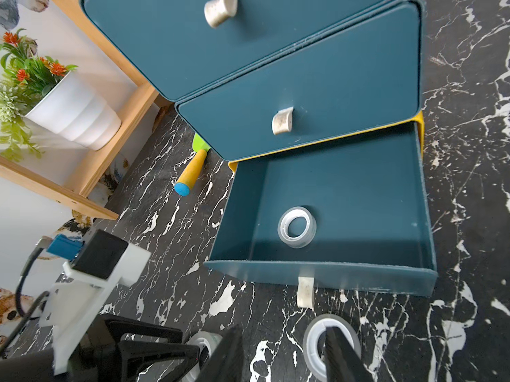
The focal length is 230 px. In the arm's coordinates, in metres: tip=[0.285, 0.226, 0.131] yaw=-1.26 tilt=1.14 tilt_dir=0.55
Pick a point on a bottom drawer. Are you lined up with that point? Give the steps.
Bottom drawer: pixel (354, 180)
Spot straight below the gripper: (353, 360)
Error right in the image ≈ 0.029 m
Error up in the image ≈ 0.158 m
Image right, in the arm's axes = (cos(yaw), sin(yaw)) = (cos(-1.26), sin(-1.26)) = (0.306, -0.952)
Image up, in the arm's axes = (-sin(yaw), cos(yaw)) = (0.952, 0.306)
Move = error right × image right + error up × image up = 0.029 × (0.306, -0.952) + 0.158 × (0.952, 0.306) = (0.159, 0.021) m
Goal = tip + move = (0.285, 0.226) + (0.159, 0.021) = (0.444, 0.247) m
Length of the move = √(0.159² + 0.021²) = 0.160 m
Lined up (within 0.02 m)? 0.160 ≥ 0.02, so no
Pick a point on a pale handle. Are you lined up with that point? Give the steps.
Pale handle: pixel (281, 123)
Spot straight below the gripper: (353, 360)
Error right in the image ≈ -0.004 m
Error up in the image ≈ 0.132 m
Image right, in the arm's axes = (cos(yaw), sin(yaw)) = (cos(-1.26), sin(-1.26)) = (0.306, -0.952)
Image up, in the arm's axes = (-sin(yaw), cos(yaw)) = (0.952, 0.306)
Move = error right × image right + error up × image up = -0.004 × (0.306, -0.952) + 0.132 × (0.952, 0.306) = (0.124, 0.044) m
Goal = tip + move = (0.285, 0.226) + (0.124, 0.044) = (0.409, 0.270) m
Length of the move = √(0.124² + 0.044²) = 0.132 m
Lined up (within 0.02 m)? 0.132 ≥ 0.02, so no
